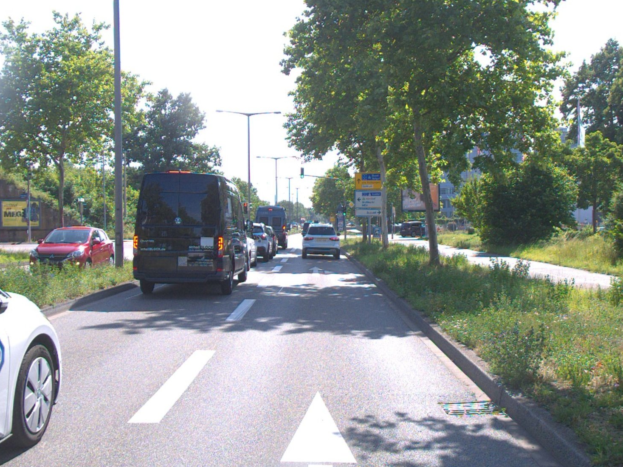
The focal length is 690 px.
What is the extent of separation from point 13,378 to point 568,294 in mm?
11128

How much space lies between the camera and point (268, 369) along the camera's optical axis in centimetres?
745

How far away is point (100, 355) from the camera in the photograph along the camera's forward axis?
318 inches

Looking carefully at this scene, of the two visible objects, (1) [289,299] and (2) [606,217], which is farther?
(2) [606,217]

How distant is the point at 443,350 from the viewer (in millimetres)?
8734

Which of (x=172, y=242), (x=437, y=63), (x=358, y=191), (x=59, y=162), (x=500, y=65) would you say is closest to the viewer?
(x=172, y=242)

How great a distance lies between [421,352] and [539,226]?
1190 inches

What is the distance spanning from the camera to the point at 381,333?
398 inches

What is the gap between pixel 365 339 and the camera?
380 inches

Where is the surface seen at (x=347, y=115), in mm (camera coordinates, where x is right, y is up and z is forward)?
(1821, 5744, 34846)

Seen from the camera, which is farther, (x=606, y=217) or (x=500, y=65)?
(x=606, y=217)

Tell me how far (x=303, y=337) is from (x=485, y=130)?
14870mm

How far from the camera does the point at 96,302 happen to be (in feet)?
44.3

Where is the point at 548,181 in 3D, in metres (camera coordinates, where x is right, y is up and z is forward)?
(12.79, 2.70, 36.69)

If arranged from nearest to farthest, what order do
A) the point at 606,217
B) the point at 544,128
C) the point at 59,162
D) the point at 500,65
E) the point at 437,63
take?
the point at 437,63
the point at 544,128
the point at 500,65
the point at 606,217
the point at 59,162

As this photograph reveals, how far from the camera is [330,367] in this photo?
25.2 feet

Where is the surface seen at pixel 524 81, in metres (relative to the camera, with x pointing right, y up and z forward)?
(6.77, 4.61, 21.60)

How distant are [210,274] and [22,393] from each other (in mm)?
9661

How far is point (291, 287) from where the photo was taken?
17.3 m

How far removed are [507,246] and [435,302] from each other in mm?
26215

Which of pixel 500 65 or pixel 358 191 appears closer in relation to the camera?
pixel 500 65

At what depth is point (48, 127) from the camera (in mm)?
35209

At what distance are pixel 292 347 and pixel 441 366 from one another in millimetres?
2083
